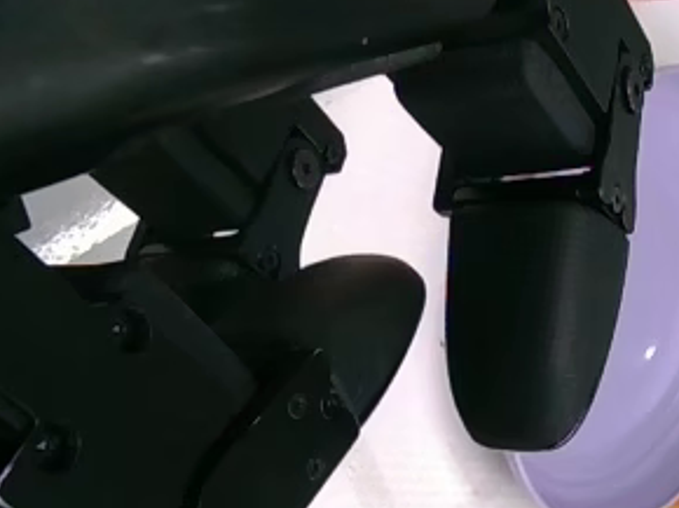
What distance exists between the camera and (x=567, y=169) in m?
0.131

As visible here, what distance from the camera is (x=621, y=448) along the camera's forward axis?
0.410 metres

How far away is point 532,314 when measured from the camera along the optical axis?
0.431 feet

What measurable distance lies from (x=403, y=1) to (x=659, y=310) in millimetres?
367

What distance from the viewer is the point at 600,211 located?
0.132 meters

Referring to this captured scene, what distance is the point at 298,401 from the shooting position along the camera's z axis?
108 millimetres

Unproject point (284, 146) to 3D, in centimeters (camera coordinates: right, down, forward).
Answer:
(-0.7, -1.4, 12.9)

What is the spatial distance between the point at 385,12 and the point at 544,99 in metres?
0.046

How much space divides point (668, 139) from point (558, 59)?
0.295 metres

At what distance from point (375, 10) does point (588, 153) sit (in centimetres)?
6.1

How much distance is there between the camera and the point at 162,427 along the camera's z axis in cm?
9.4

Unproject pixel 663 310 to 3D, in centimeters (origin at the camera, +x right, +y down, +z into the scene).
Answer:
(15.1, 2.6, 41.7)

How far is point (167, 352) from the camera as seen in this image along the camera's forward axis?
0.313 ft

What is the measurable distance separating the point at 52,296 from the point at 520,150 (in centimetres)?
6.8

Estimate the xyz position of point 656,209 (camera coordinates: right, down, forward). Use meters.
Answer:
(0.140, -0.020, 0.395)

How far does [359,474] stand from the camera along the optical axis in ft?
1.051

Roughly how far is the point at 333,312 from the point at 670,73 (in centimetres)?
27.6

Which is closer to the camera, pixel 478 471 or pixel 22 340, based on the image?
pixel 22 340

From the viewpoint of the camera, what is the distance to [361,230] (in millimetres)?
303
